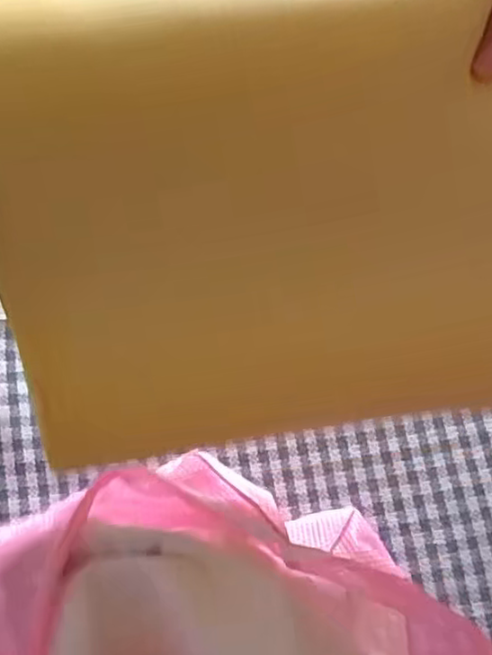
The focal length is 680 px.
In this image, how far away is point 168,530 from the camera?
50.4 centimetres

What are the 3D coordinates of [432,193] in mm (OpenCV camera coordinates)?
(101, -71, 392)

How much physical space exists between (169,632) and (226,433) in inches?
5.73

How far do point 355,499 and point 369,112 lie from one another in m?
0.37

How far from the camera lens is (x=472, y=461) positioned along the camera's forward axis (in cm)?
62.9

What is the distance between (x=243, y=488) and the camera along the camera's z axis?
54.0cm

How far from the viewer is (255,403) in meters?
0.44

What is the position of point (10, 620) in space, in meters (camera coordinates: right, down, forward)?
(-0.173, 0.216, 0.474)

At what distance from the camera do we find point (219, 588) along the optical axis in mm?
469

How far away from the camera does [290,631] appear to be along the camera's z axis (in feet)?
1.46

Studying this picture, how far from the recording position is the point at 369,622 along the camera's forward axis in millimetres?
550

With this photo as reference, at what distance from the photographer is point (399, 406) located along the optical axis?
0.47 metres

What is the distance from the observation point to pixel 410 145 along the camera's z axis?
0.37 metres

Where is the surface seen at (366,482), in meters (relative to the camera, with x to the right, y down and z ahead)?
(0.109, 0.145, 0.620)
